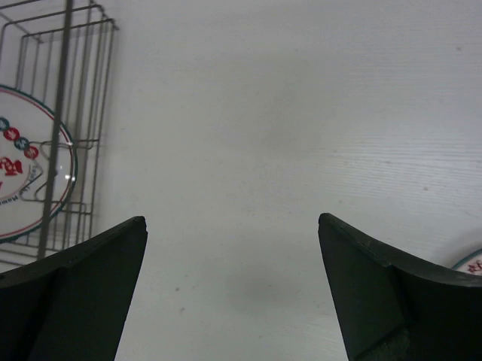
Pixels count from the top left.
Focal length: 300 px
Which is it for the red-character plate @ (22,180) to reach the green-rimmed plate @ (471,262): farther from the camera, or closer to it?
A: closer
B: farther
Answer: A
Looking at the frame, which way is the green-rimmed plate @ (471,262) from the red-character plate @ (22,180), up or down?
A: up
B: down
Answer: B
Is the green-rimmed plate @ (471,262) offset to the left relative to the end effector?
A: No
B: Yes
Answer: A
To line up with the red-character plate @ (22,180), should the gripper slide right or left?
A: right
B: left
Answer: B
